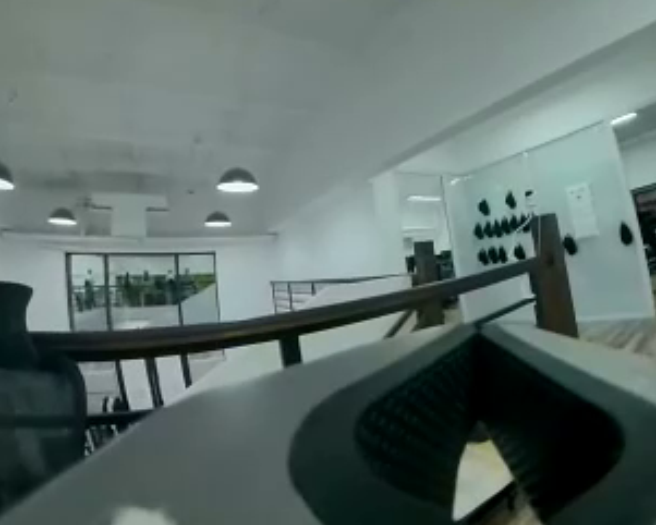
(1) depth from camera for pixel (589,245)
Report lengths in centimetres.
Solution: The camera is 297.0 cm from pixel (589,245).
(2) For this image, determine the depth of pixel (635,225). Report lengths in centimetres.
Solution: Close to 247.4 cm.
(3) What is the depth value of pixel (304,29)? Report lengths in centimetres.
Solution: 287.4 cm from the camera.
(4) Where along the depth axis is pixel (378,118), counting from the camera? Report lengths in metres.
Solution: It's about 3.114 m away.
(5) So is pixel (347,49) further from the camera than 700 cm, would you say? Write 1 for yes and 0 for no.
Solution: 0
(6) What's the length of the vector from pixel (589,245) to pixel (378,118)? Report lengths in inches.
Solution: It comes to 111.1 in.
